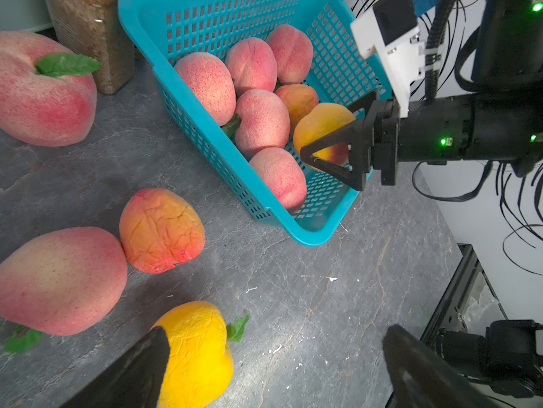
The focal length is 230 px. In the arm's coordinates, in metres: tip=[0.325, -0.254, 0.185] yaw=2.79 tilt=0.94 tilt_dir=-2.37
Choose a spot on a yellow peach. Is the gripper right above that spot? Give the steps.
Yellow peach: at (199, 353)
Where the gripper would land: (206, 316)
Error right in the picture ≈ -0.004 m
Error up in the picture ≈ -0.025 m
Picture right, in the arm's axes = (cos(yaw), sin(yaw)) = (cos(2.79), sin(2.79)) = (-0.939, 0.344)
Picture up, in the arm's axes = (-sin(yaw), cos(yaw)) = (-0.344, -0.939)
Move = error right × picture right + error up × picture up = -0.004 × (-0.939, 0.344) + (-0.025) × (-0.344, -0.939) = (0.012, 0.022) m
New position = tip + move = (0.325, -0.254) + (0.012, 0.022) = (0.337, -0.232) m
Distance to move = √(0.012² + 0.022²) = 0.025 m
Lined up (within 0.02 m)? 0.025 ≥ 0.02, so no
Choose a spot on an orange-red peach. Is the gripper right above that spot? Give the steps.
Orange-red peach: at (161, 231)
Where the gripper would land: (206, 316)
Error right in the picture ≈ -0.042 m
Error up in the picture ≈ 0.061 m
Picture right, in the arm's axes = (cos(yaw), sin(yaw)) = (cos(2.79), sin(2.79)) = (-0.939, 0.344)
Picture up, in the arm's axes = (-sin(yaw), cos(yaw)) = (-0.344, -0.939)
Move = error right × picture right + error up × picture up = -0.042 × (-0.939, 0.344) + 0.061 × (-0.344, -0.939) = (0.018, -0.072) m
New position = tip + move = (0.325, -0.254) + (0.018, -0.072) = (0.343, -0.326) m
Distance to move = √(0.018² + (-0.072)²) = 0.074 m
Lined up (within 0.02 m)? 0.074 ≥ 0.02, so no
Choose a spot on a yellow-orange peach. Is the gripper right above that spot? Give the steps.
Yellow-orange peach: at (322, 119)
Where the gripper would land: (206, 316)
Error right in the picture ≈ 0.098 m
Error up in the picture ≈ 0.187 m
Picture right, in the arm's axes = (cos(yaw), sin(yaw)) = (cos(2.79), sin(2.79)) = (-0.939, 0.344)
Picture up, in the arm's axes = (-sin(yaw), cos(yaw)) = (-0.344, -0.939)
Move = error right × picture right + error up × picture up = 0.098 × (-0.939, 0.344) + 0.187 × (-0.344, -0.939) = (-0.156, -0.142) m
New position = tip + move = (0.325, -0.254) + (-0.156, -0.142) = (0.169, -0.396) m
Distance to move = √((-0.156)² + (-0.142)²) = 0.211 m
Lined up (within 0.02 m)? 0.211 ≥ 0.02, so no
